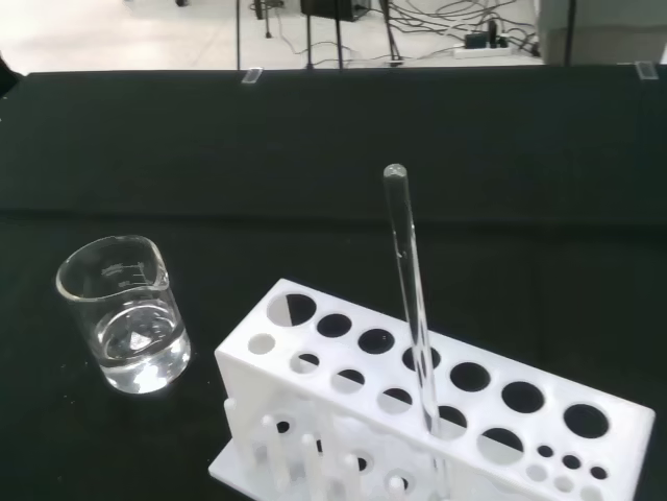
Depth-wise, which is further back, the spot at pixel x=145, y=55 or the spot at pixel x=119, y=247?
The spot at pixel x=145, y=55.
Report the depth value at the spot at pixel x=45, y=427. Report lengths in cm.
That's 45.2 centimetres.
what depth is the spot at pixel x=560, y=210 at
Report lengths in cm.
Around 58.5 centimetres.
How far away does the spot at pixel x=362, y=275 sit from the point where this was shot? Report lengths in cm.
Estimated at 54.3 centimetres.
how far apart the spot at pixel x=119, y=247 and the spot at pixel x=45, y=427
Report lengths in cm.
Around 13.6 centimetres, point to point.
What distance is the spot at pixel x=480, y=50 from the camera at? Report lengths in cm.
About 254.8 centimetres from the camera.
What distance separates the spot at pixel x=362, y=275 from the spot at pixel x=480, y=50? Report lengths in cm.
Close to 223.6 centimetres.
Could you estimate how far the spot at pixel x=186, y=52 is from the camera? Report lengths in cm.
I'd say 281.5 centimetres.
